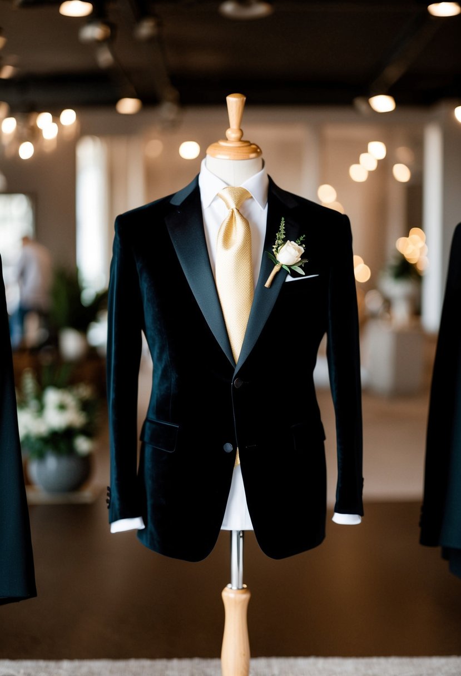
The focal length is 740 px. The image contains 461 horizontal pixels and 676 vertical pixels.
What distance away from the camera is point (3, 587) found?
166 centimetres

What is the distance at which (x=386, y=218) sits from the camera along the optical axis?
10.5 m

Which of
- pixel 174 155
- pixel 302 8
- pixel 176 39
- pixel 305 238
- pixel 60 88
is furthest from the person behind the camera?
pixel 174 155

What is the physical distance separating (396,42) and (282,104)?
7.20 ft

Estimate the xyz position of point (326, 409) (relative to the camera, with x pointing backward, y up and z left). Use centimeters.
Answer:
(-725, -71, -95)

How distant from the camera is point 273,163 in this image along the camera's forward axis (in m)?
10.3

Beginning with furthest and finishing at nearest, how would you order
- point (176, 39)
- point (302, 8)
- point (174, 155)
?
point (174, 155), point (176, 39), point (302, 8)

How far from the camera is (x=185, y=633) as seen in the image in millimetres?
2506

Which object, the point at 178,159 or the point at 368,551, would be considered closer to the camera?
the point at 368,551

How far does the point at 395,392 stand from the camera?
8422 millimetres

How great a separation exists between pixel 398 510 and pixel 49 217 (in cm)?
752

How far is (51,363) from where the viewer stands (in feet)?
17.8

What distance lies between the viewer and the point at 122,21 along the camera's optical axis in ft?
22.7

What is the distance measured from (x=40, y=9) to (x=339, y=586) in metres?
5.64

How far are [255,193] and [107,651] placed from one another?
158cm

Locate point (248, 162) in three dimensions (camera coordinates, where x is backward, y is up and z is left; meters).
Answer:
(-1.75, 0.42, -0.04)

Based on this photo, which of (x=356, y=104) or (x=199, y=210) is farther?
(x=356, y=104)

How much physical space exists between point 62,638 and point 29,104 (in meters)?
7.52

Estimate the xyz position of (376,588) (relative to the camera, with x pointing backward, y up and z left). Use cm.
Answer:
(-291, -99, -58)

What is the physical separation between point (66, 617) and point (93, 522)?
1.11 m

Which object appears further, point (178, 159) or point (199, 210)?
point (178, 159)

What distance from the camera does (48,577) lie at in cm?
301

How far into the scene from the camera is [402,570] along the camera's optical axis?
3.10 m
